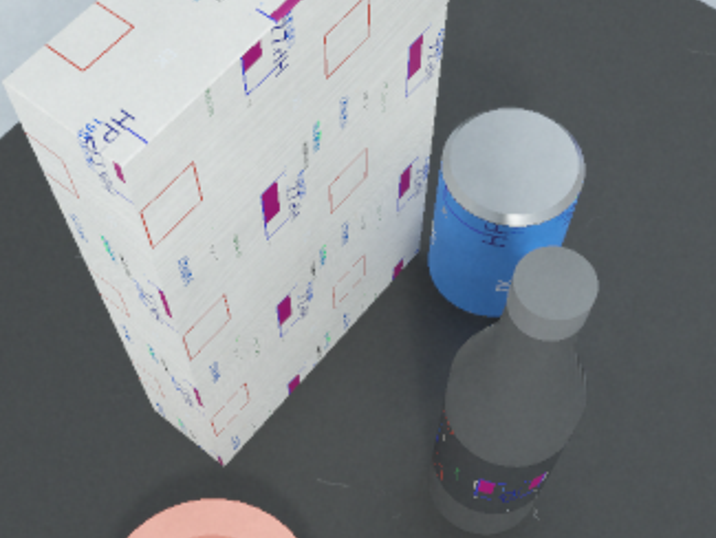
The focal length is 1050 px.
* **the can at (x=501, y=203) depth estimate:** 21.1 inches.
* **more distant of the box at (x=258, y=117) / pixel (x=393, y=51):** Pixel (x=393, y=51).
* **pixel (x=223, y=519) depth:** 21.3 inches.
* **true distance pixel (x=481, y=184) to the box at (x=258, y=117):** 7.4 inches.
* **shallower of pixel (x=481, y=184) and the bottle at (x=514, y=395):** The bottle at (x=514, y=395).
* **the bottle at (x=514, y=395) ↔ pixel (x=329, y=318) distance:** 7.1 inches.
